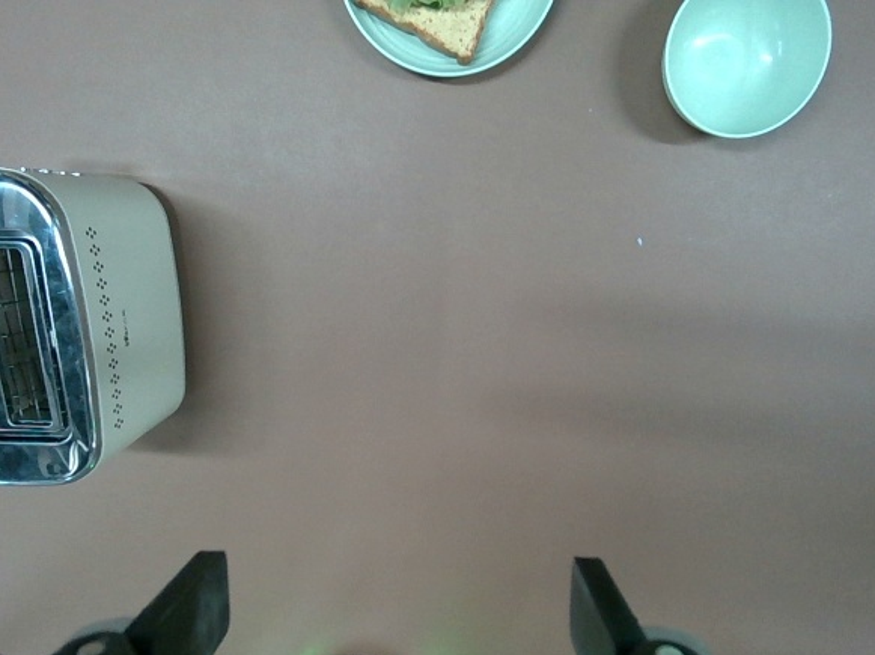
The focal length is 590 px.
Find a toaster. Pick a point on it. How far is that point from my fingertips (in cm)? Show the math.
Where the fingertips would meet: at (400, 588), depth ≈ 16.4 cm
Toaster: at (128, 316), depth ≈ 49.8 cm
Ahead = object depth - fingertip depth = 49.8 - 16.4 = 33.4 cm
Right of the fingertips ≈ -25.4 cm
Down from the fingertips ≈ -10.6 cm
Straight-line distance = √(ahead² + right² + down²) = √(33.4² + (-25.4)² + (-10.6)²) = 43.3 cm
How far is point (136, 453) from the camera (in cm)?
65.6
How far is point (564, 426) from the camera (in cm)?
62.9
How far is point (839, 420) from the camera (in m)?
0.616
